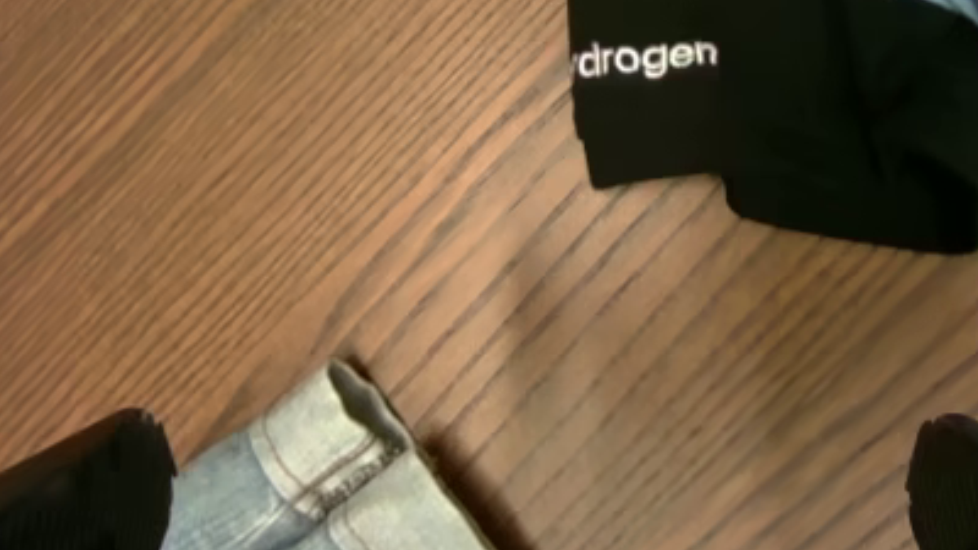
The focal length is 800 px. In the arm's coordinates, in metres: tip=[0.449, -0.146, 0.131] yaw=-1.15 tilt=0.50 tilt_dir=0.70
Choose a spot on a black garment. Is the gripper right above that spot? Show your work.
Black garment: at (864, 121)
Where the gripper would land: (610, 308)
Offset right in the image ~ 0.068 m
Offset up in the image ~ 0.053 m
Image right, in the arm's axes = (cos(yaw), sin(yaw)) = (cos(-1.15), sin(-1.15)) = (0.408, -0.913)
Image up, in the arm's axes = (-sin(yaw), cos(yaw)) = (0.913, 0.408)
Move = offset right * image right + offset up * image up = 0.068 * (0.408, -0.913) + 0.053 * (0.913, 0.408) = (0.076, -0.040) m
Goal = tip + move = (0.449, -0.146) + (0.076, -0.040) = (0.525, -0.186) m
Distance to move = sqrt(0.076**2 + (-0.040)**2) = 0.086 m
Lined up (within 0.02 m)? 0.086 >= 0.02, so no
